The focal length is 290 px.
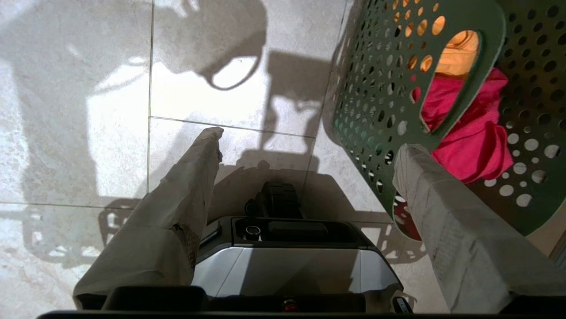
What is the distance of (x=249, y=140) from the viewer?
2.103 ft

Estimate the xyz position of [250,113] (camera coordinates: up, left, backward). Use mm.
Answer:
(108, 70, -624)

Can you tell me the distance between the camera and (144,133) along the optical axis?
0.58 metres

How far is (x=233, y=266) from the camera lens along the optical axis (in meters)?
0.41

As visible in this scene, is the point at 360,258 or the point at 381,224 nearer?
the point at 360,258

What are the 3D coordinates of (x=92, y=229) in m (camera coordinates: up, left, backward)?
(-0.146, 0.419, -0.628)

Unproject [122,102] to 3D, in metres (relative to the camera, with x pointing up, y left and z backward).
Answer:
(0.118, 0.312, -0.555)

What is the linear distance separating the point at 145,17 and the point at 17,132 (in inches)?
12.58

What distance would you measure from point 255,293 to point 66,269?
501 millimetres

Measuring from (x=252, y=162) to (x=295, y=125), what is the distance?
128 mm

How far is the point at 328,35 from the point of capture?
0.61m

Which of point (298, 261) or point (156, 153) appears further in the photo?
point (156, 153)

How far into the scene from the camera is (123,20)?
1.684 ft

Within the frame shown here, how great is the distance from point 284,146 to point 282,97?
0.11m

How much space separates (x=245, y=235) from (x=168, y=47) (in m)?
0.39

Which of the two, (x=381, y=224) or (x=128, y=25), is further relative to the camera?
(x=381, y=224)

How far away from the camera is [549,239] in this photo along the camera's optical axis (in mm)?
801

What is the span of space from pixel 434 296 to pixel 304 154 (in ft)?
2.14

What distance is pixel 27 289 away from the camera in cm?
64.4

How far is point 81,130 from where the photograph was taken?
0.55 metres

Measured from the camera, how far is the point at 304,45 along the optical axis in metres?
0.61
